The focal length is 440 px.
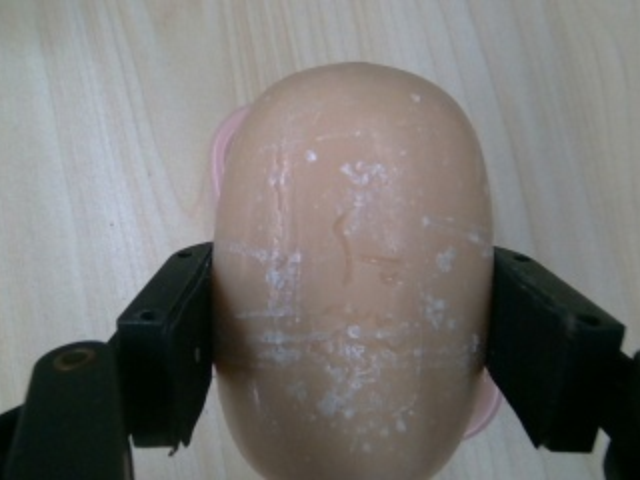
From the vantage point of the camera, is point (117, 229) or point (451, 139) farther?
point (117, 229)

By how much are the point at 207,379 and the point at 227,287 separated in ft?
0.063

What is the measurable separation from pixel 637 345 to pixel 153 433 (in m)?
0.184

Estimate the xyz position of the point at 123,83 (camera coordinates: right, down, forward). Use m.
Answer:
(-0.082, -0.065, 0.176)

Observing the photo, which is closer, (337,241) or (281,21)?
(337,241)

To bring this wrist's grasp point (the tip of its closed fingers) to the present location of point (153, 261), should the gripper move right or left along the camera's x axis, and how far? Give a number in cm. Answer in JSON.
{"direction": "left", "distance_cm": 7.1}

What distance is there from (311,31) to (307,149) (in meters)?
0.126

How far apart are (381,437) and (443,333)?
21 millimetres

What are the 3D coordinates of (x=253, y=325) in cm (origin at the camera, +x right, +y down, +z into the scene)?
(-1.2, 1.5, 7.7)

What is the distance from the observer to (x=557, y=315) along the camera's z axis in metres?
0.070

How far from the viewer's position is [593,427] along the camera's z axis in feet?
0.232

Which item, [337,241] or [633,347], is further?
[633,347]

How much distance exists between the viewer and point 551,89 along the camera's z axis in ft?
0.589

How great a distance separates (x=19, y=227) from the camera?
0.171 m

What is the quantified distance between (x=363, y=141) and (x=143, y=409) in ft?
0.187

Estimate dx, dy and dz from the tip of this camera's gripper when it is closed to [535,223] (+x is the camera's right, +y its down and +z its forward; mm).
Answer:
(81, -15, 63)

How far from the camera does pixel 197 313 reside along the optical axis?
0.078m

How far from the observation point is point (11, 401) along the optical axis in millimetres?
167

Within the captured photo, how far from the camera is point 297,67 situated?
17.8cm

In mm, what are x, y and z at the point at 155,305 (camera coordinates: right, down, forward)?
(-27, 11, 70)

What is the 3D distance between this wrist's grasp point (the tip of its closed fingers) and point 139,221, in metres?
0.099

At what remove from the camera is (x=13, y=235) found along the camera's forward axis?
17.1cm

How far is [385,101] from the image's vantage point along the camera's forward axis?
0.078 m

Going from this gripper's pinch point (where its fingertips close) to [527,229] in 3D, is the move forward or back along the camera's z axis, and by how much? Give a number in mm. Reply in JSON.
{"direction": "forward", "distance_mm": 63}
